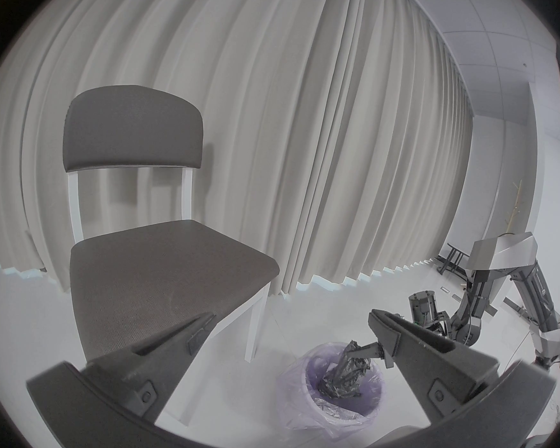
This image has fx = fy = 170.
> Which is the more distant of pixel column 285, row 346 and pixel column 361, row 303?
pixel column 361, row 303
> Is pixel column 219, row 172 further back in the scene than pixel column 374, row 133? Reply YES or NO.
NO
> Work out how far pixel column 280, row 288 is from the camera's viewpoint. Report lengths in centimetres.
85.1 centimetres
> As seen in the photo, which lies farther from the camera: pixel column 248, row 130 or pixel column 321, row 302?
pixel column 321, row 302
> I'd like to know the distance between pixel column 219, row 172 and pixel column 285, row 346. Report lengths in centimetres.
72.9 centimetres
